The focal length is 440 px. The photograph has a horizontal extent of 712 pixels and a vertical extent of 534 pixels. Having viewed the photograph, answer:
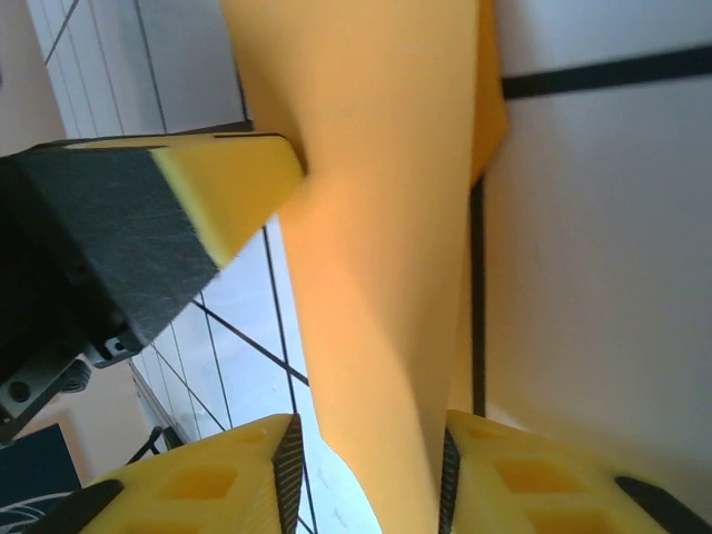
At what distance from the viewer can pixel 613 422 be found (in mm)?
80

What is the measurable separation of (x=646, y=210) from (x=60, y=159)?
0.409 ft

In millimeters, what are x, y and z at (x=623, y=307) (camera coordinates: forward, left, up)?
(73, -45, -6)

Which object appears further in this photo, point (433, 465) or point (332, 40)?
point (332, 40)

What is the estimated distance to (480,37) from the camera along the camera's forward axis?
0.257ft

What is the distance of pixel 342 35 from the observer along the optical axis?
0.11 m

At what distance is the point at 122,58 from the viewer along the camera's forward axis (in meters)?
0.26

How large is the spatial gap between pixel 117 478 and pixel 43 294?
0.08 m

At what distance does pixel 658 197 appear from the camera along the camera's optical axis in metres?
0.07

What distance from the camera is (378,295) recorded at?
0.393ft

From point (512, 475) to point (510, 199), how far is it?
49mm

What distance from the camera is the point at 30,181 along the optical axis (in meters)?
0.11

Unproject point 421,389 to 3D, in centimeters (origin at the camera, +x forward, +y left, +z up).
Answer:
(11.0, -1.6, -3.0)

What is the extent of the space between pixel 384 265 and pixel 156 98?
0.18 meters

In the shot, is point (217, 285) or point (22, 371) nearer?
point (22, 371)

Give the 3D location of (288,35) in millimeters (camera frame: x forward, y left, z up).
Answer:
(124, 19, 67)

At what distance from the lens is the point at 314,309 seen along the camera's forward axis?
153 mm

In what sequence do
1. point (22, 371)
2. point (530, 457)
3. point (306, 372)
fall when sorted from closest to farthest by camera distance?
point (530, 457) → point (22, 371) → point (306, 372)

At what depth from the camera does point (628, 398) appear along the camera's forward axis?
0.08 metres

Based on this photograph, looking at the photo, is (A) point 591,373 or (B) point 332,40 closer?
(A) point 591,373

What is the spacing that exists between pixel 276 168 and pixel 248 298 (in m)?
0.09

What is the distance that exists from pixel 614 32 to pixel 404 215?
54 millimetres

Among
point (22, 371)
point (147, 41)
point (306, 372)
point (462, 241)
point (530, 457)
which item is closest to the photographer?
point (530, 457)
